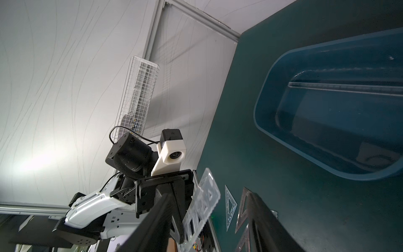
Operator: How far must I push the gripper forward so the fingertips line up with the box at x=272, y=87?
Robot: Close to 273 millimetres.
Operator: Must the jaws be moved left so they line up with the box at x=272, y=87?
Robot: no
